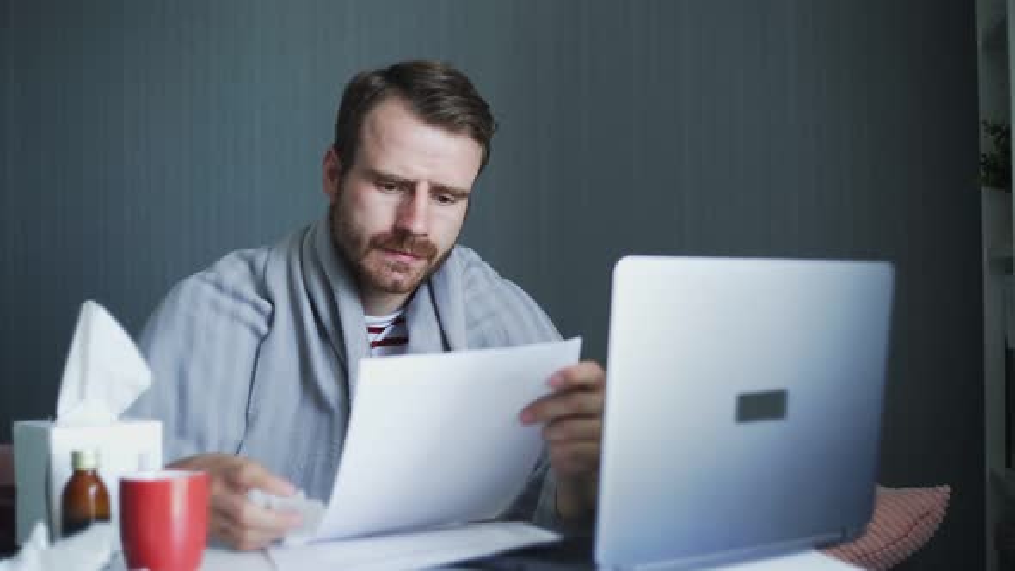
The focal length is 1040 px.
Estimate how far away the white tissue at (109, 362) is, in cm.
102.2
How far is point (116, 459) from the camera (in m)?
0.988
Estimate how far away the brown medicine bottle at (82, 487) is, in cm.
93.1
